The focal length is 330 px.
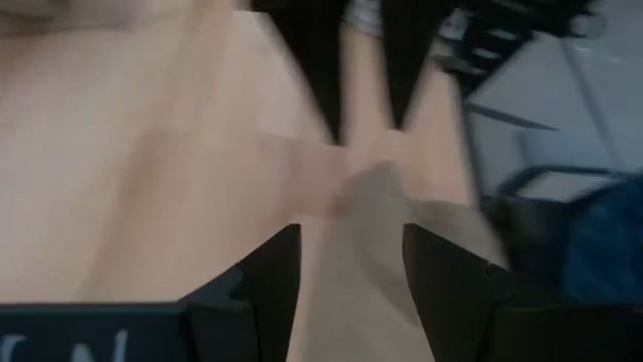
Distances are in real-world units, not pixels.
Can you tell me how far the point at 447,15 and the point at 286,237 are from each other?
12.9cm

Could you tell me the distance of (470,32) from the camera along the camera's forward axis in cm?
57.8

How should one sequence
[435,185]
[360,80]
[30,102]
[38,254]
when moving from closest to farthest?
[38,254] → [30,102] → [435,185] → [360,80]

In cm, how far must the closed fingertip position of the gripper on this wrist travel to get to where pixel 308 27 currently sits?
8.6

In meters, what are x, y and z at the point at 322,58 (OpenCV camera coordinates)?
(-0.001, -0.053, 0.136)

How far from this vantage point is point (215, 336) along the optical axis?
0.042m

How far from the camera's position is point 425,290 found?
0.088 m

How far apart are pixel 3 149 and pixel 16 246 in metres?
0.080

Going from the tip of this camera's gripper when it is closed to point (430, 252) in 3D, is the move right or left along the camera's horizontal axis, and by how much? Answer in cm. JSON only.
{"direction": "right", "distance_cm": 1.7}

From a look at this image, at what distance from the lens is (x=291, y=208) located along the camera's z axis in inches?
11.32

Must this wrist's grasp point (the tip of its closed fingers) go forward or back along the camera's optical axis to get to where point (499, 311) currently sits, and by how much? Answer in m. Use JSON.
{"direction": "back", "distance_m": 0.052}

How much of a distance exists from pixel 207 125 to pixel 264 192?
0.277ft

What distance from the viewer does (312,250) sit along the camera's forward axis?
27.6cm

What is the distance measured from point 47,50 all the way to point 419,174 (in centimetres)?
37.0

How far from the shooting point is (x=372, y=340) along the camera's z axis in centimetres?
22.7

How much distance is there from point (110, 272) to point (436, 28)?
0.839 ft

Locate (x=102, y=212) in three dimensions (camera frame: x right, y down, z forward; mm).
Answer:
(-166, 21, 242)

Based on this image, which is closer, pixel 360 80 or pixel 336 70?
pixel 336 70

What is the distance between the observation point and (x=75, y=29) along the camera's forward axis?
306 millimetres

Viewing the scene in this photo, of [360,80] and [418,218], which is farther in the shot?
[360,80]

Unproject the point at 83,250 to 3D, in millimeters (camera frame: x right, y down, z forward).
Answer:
(-170, 47, 228)

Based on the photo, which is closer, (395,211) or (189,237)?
(189,237)

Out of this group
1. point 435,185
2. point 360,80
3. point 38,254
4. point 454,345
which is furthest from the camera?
point 360,80

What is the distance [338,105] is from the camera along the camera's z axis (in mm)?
149

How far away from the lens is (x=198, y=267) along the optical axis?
0.244 m

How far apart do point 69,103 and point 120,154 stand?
0.065m

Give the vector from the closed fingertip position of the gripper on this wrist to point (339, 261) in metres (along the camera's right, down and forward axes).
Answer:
(0.003, 0.047, 0.169)
